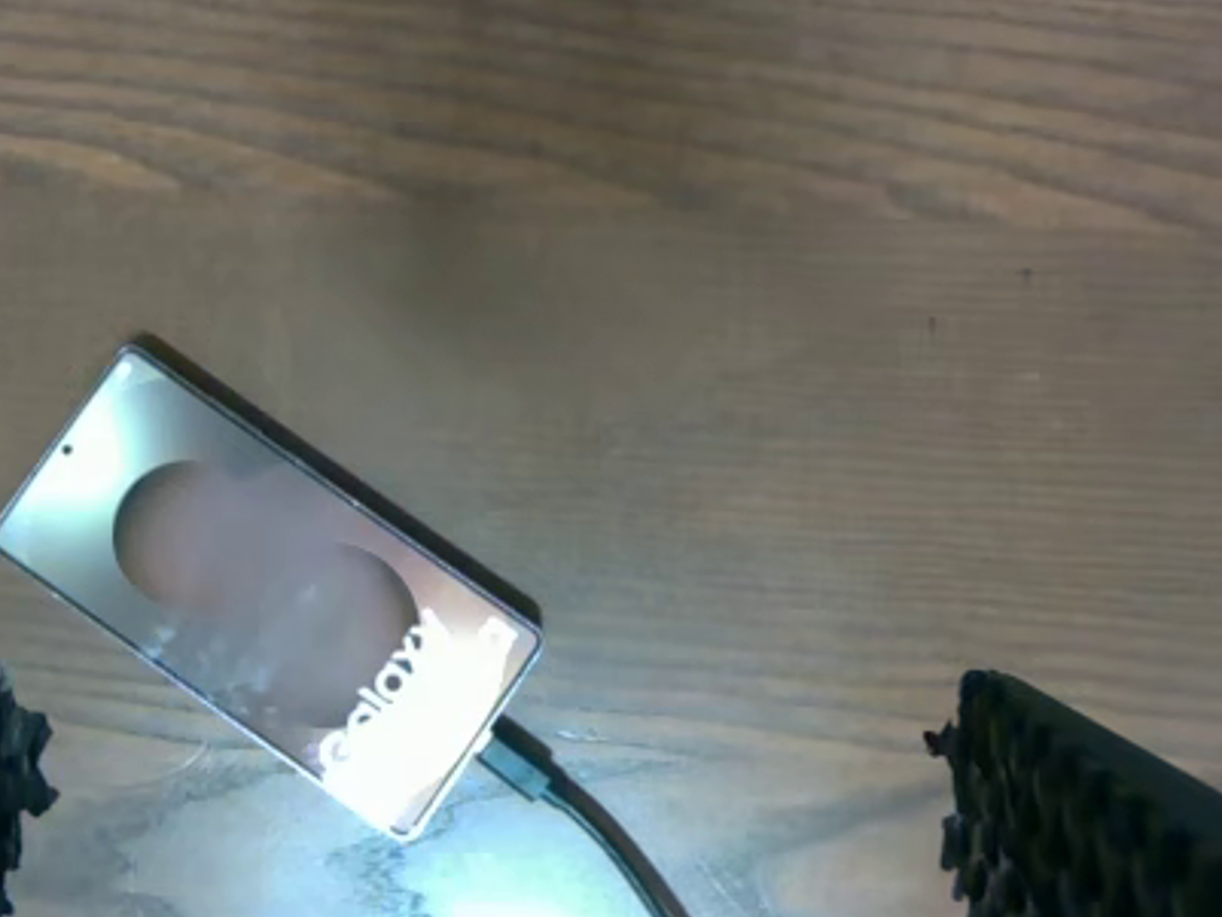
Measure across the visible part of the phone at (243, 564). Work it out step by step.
Actual size ≈ 16.3 cm
Edge pixels: (61, 434), (485, 737)
Size in pixels = √((485 - 61)² + (737 - 434)²) = 521 px
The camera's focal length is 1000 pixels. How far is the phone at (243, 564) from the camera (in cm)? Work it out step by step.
Depth = focal length · actual size / size in pixels = 1000 · 16.3 / 521 = 31.3 cm
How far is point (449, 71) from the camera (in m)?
0.339
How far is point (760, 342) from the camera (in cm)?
33.2
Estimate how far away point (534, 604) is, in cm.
32.0
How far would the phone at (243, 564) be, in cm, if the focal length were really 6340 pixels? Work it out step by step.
Depth = focal length · actual size / size in pixels = 6340 · 16.3 / 521 = 198.4 cm
